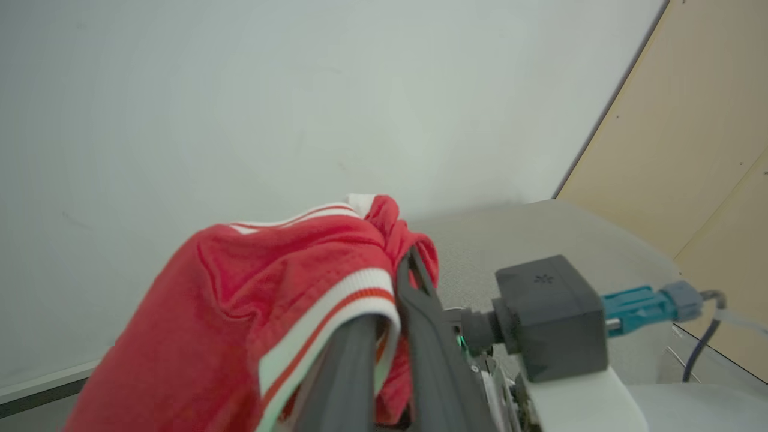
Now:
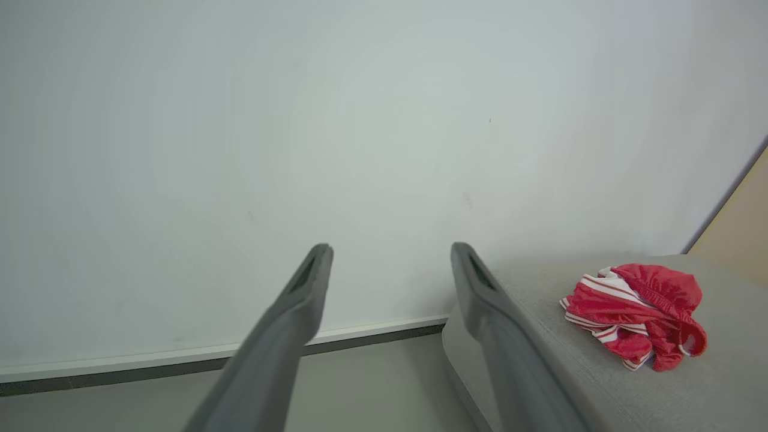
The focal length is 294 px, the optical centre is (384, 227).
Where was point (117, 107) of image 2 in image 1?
out of view
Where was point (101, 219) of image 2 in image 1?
out of view
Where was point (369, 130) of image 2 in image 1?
[203, 119]
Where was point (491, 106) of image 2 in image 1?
[346, 86]
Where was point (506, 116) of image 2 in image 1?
[365, 96]
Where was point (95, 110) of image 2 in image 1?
out of view
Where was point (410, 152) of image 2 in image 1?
[262, 140]
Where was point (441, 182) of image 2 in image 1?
[307, 169]
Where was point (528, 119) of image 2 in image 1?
[388, 98]
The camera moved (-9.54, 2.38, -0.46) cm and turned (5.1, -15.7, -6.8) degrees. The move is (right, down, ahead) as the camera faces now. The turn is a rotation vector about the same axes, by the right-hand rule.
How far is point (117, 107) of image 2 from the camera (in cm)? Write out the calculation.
Match in image 1: out of view, so can't triangulate
Depth ≈ 35.6 cm
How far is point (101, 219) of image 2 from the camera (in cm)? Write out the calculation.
Match in image 1: out of view, so can't triangulate
Depth ≈ 41.1 cm
